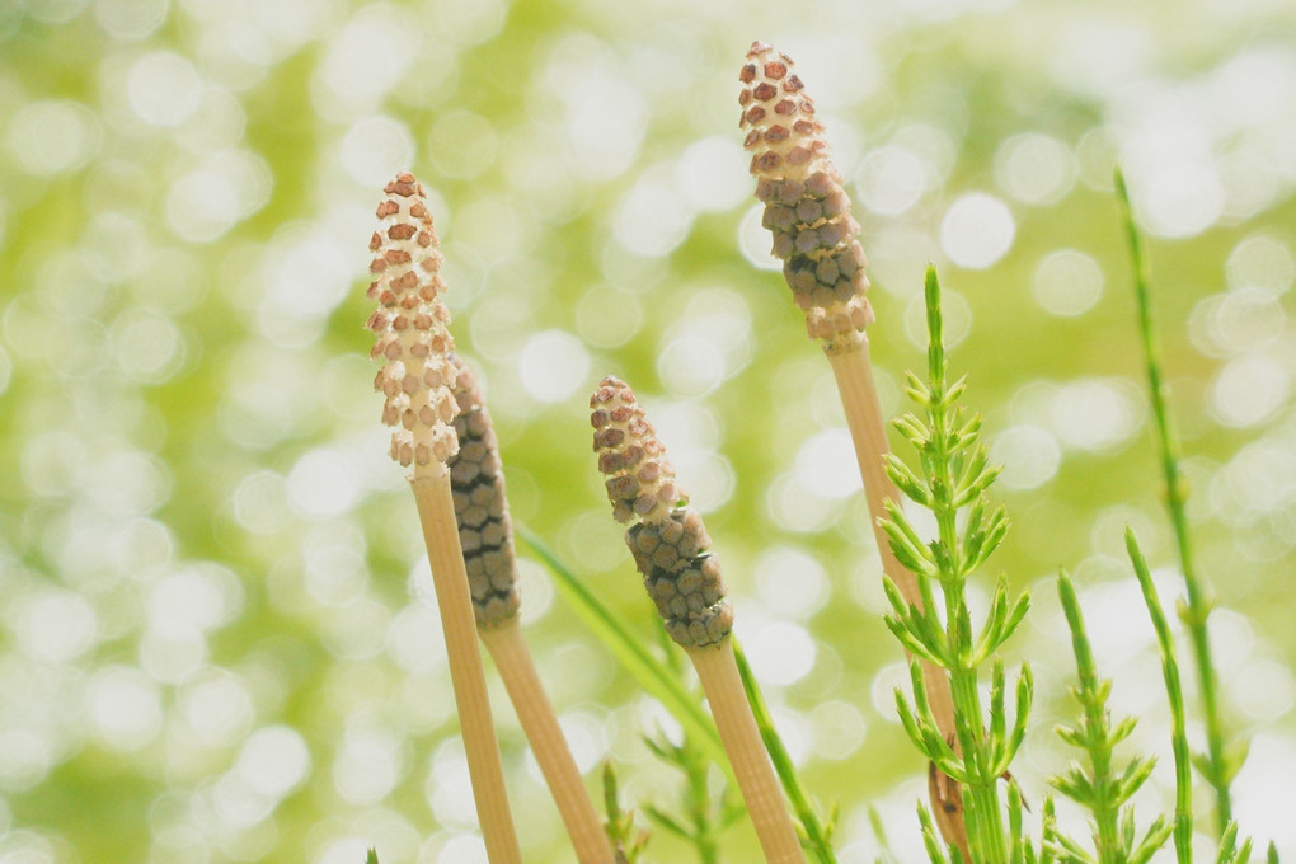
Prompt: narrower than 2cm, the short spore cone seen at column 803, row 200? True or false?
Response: true

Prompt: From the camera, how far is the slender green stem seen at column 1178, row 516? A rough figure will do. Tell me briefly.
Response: The camera is 20cm from the slender green stem seen at column 1178, row 516.

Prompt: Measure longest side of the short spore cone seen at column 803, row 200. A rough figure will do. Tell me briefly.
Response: Roughly 3cm.

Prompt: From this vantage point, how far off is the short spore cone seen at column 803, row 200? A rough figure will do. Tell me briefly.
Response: Approximately 21cm.

